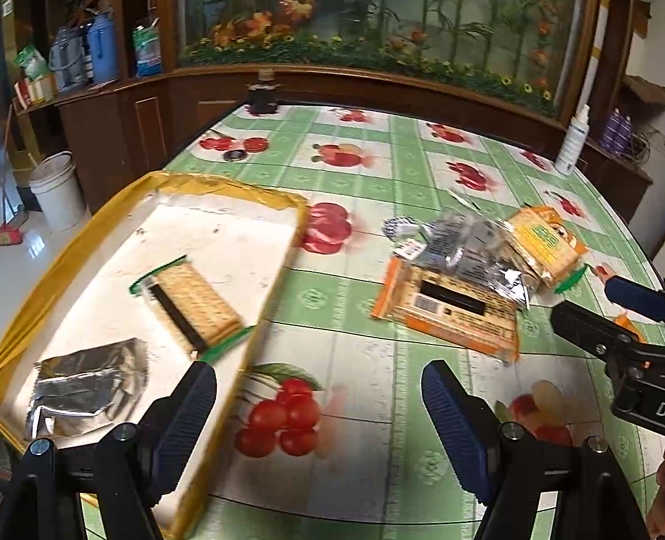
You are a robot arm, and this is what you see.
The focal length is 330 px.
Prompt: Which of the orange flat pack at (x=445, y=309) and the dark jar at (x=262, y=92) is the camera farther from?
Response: the dark jar

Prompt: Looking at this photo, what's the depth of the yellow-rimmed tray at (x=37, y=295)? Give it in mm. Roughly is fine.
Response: 180 mm

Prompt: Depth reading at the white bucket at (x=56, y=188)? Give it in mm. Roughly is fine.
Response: 1245 mm

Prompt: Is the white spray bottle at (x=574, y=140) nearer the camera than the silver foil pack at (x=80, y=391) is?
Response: nope

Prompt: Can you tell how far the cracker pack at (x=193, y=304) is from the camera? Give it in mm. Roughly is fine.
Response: 222 mm

